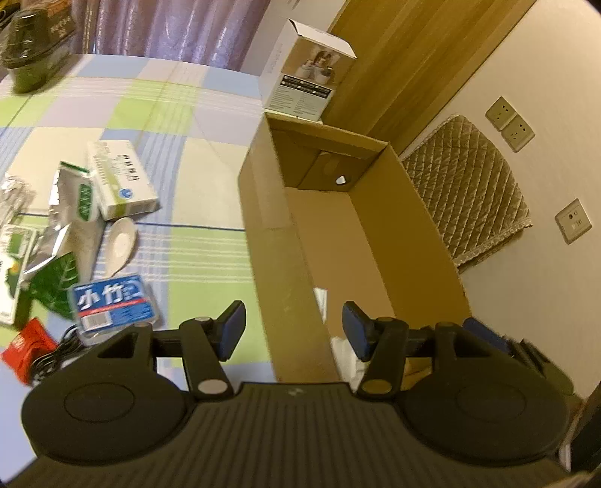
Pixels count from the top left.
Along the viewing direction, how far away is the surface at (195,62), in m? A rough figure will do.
1.22
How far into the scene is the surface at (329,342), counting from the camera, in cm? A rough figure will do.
19
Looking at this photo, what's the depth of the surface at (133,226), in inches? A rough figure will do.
11
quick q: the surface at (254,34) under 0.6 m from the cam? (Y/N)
N
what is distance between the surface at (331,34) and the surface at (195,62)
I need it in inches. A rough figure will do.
42
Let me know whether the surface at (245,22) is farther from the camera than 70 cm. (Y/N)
Y
